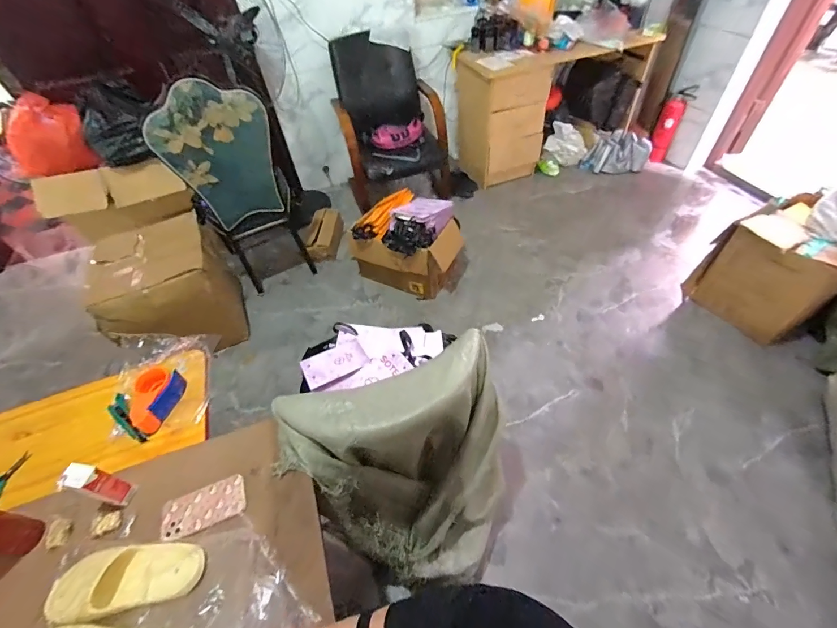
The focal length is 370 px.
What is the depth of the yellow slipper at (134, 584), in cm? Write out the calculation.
Edges: (45, 600), (205, 556)
Physical span parallel to the image plane: about 29.2 cm
Apparent span = sqrt((205 - 45)^2 + (600 - 556)^2) = 166 px
Depth = focal length * physical span / apparent span = 370 * 29.2 / 166 = 65.1 cm
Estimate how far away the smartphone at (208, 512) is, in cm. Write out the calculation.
Edges: (160, 526), (245, 491)
Physical span parallel to the image plane: about 18.7 cm
Apparent span = sqrt((245 - 160)^2 + (526 - 491)^2) = 92 px
Depth = focal length * physical span / apparent span = 370 * 18.7 / 92 = 75.2 cm
